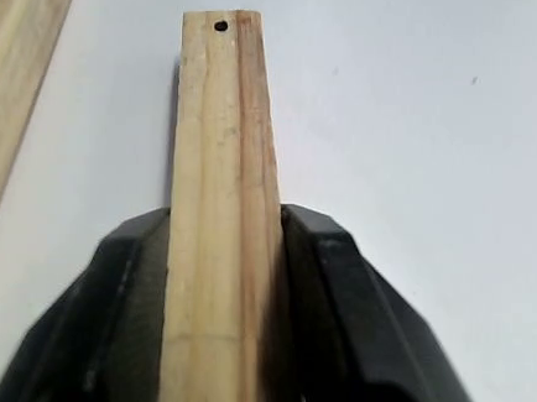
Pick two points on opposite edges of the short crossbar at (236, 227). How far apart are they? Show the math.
Physical size ≈ 2.7 cm
Edge pixels: (169, 224), (281, 229)
Size in pixels = √((281 - 169)² + (229 - 224)²) = 112 px
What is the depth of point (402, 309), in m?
0.061
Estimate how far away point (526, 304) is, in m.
0.100
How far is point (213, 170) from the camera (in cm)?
9.7
